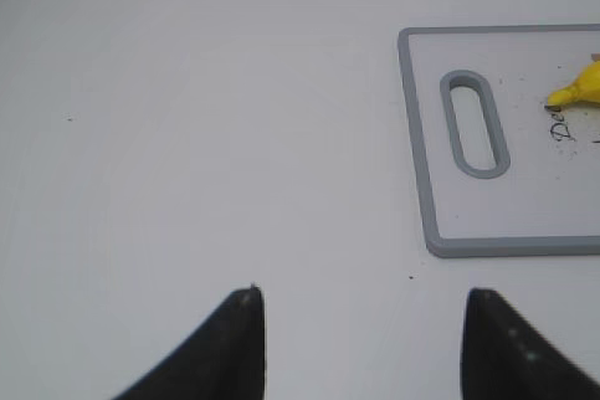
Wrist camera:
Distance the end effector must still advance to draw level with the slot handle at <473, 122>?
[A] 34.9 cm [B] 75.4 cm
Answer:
A
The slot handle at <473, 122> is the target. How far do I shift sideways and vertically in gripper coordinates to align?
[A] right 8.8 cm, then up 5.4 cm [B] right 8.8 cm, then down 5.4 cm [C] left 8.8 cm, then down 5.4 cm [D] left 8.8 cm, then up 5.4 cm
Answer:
B
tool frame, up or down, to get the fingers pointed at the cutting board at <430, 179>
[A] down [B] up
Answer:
A
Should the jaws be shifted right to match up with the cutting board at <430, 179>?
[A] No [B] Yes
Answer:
B
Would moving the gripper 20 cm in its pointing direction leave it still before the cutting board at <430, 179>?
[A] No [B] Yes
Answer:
B
